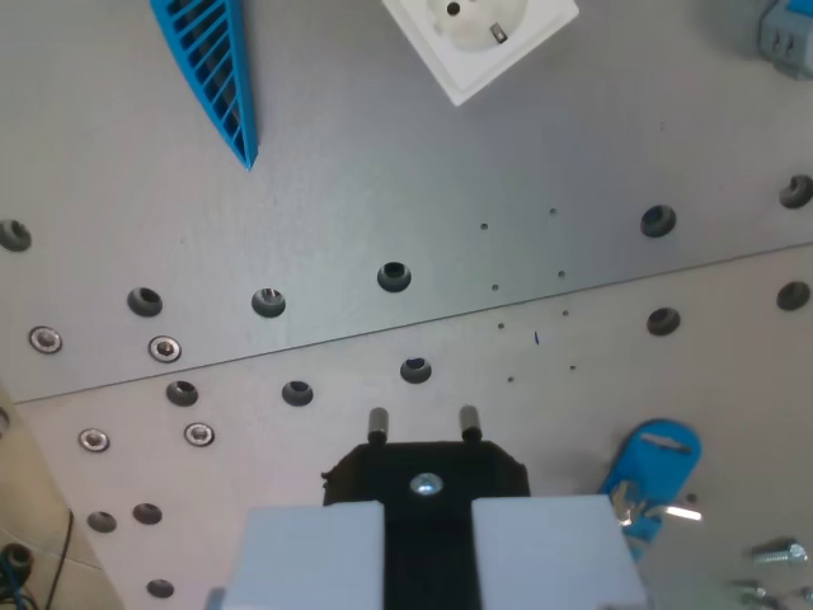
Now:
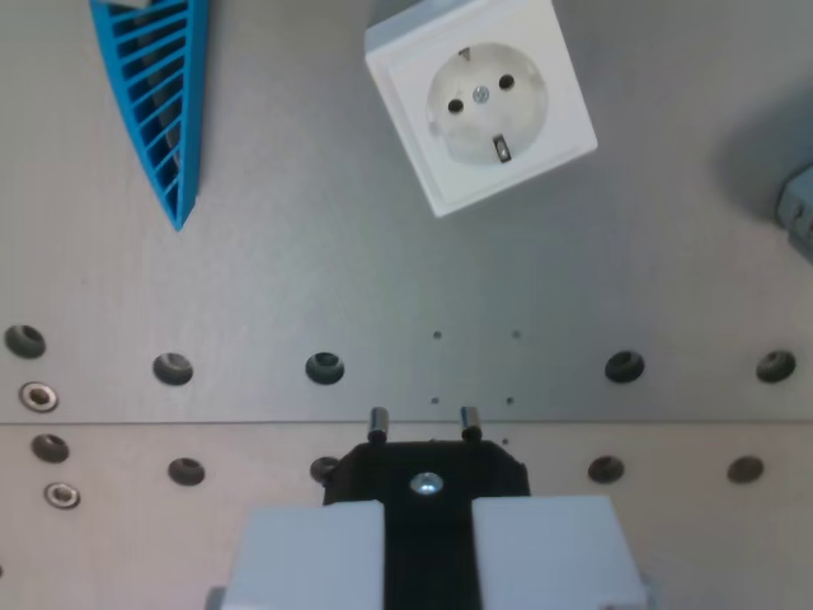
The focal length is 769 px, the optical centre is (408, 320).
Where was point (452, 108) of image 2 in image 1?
[451, 11]
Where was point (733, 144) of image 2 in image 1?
out of view
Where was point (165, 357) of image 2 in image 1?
[260, 293]
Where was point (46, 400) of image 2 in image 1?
[171, 351]
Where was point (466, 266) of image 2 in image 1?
[496, 157]
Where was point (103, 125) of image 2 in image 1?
[173, 100]
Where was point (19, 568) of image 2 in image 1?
[175, 509]
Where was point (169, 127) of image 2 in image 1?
[225, 83]
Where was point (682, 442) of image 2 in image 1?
[727, 283]
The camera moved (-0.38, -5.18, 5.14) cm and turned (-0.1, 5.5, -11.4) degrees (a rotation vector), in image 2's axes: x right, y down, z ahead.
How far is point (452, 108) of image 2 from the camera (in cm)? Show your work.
Same point in image 1: (451, 11)
Lens distortion: small
Corrected for the turn = (451, 11) rotated by (0.1, -5.5, 11.4) degrees = (438, 18)
Parallax in y = 18 - 108 = -90 px
Pixels from centre = 18 - 320 = -302 px
Depth = (focal length · move down - pixels from centre · move ahead) / parallax = (769 · (-5.18) - (-302) · 5.14) / (-90) = (-3983.42 - (-1552.28)) / (-90) = -2431.14 / (-90) = 27.0 cm
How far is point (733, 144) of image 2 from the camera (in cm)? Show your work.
Same point in image 1: out of view, so can't triangulate
Estimated depth ≈ 31.6 cm
